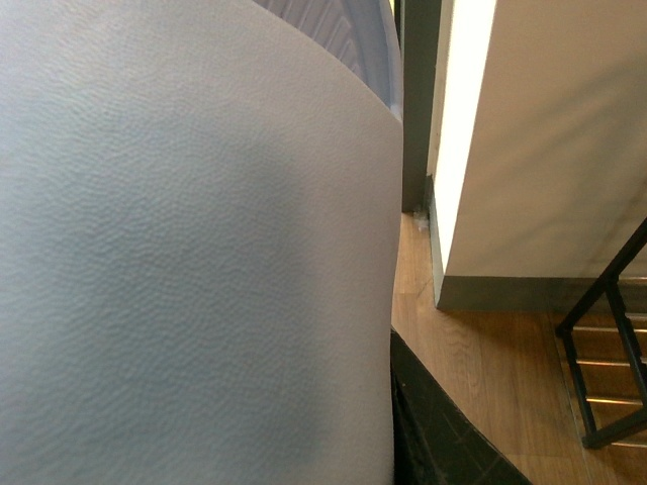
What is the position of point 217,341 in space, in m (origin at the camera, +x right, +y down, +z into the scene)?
(-0.015, 0.013, 0.057)

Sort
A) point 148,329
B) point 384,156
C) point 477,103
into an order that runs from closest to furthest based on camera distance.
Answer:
point 148,329 → point 384,156 → point 477,103

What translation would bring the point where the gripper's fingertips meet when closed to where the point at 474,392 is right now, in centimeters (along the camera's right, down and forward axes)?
(23.0, 20.6, 53.1)

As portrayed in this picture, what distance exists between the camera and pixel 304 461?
58mm

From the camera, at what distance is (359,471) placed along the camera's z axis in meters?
0.06

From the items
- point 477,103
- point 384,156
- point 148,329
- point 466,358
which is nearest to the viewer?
point 148,329

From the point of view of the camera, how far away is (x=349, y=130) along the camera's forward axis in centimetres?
7.0

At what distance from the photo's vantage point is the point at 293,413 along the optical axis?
61 millimetres

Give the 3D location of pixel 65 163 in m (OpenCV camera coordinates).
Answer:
(-0.035, -0.012, 0.055)

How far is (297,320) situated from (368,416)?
2.2 cm

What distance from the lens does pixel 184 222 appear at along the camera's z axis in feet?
0.19

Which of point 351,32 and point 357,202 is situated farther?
point 351,32

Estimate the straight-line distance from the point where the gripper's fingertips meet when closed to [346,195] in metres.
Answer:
0.04

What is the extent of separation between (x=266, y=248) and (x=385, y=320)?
30mm

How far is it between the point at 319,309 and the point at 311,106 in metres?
0.03

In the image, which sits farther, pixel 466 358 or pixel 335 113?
pixel 466 358

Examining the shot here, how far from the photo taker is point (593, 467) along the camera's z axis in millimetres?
563

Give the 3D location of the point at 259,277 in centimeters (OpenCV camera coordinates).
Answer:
(-0.9, 0.4, 6.0)

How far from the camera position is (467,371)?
0.65m

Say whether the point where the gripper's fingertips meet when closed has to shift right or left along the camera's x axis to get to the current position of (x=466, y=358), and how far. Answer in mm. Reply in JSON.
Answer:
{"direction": "right", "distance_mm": 229}

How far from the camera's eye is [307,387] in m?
0.06

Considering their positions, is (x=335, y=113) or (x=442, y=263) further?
(x=442, y=263)

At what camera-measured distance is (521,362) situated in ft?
2.14

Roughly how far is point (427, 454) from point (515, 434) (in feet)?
2.12

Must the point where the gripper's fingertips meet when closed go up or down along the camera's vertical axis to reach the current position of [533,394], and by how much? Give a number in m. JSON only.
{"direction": "down", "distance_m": 0.207}

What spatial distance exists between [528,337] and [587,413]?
13.5 cm

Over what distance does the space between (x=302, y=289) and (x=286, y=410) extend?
18 mm
